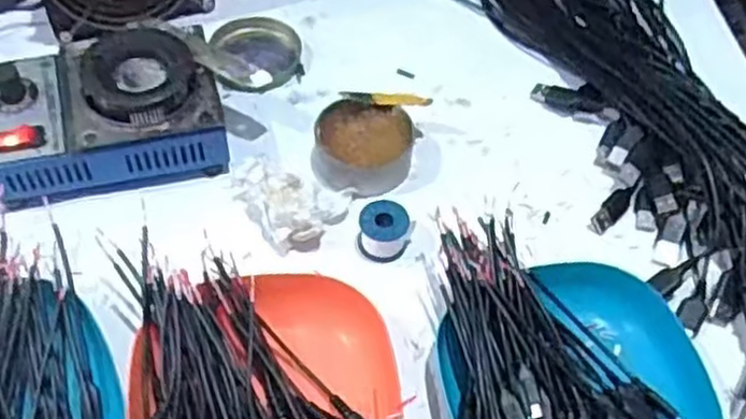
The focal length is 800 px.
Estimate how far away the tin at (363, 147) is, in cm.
52.8
